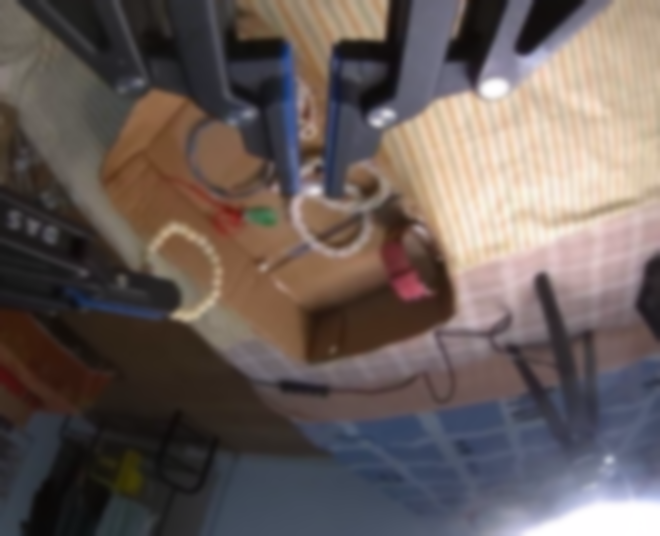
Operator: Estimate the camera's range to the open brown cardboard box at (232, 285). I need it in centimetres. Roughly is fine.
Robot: I'd estimate 31 centimeters.
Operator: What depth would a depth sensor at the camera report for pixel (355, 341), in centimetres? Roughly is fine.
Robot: Depth: 32 centimeters.
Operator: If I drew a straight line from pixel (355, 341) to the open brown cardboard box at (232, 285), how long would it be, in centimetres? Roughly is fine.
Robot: Estimated: 12 centimeters.
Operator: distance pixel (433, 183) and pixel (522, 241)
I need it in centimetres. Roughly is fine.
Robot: Roughly 9 centimeters.
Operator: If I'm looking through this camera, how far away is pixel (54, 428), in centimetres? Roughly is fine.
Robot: It's roughly 214 centimeters from the lens.
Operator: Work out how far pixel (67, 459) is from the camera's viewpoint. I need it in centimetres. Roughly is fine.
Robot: The camera is 164 centimeters from pixel (67, 459).
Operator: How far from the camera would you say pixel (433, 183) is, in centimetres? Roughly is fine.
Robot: Depth: 26 centimeters.
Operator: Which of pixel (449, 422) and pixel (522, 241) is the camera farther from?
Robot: That would be pixel (449, 422).
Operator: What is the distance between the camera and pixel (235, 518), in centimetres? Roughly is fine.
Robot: It's about 156 centimeters away.
